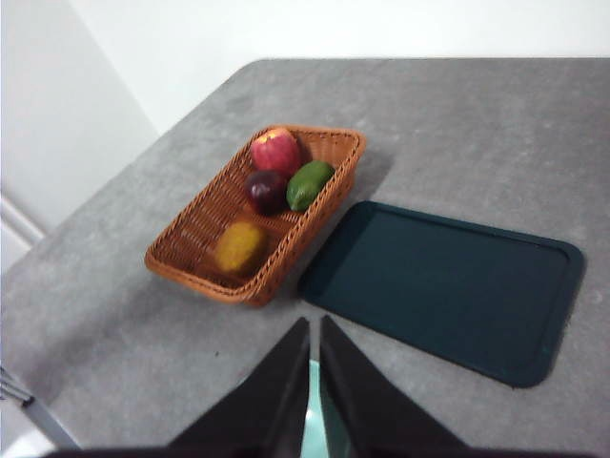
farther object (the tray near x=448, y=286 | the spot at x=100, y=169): The spot at x=100, y=169.
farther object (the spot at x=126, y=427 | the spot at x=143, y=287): The spot at x=143, y=287.
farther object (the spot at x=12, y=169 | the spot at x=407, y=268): The spot at x=12, y=169.
